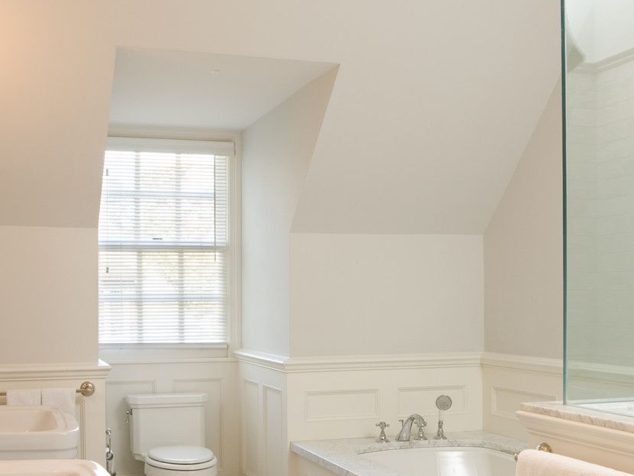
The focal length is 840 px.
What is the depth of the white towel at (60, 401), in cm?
371.1
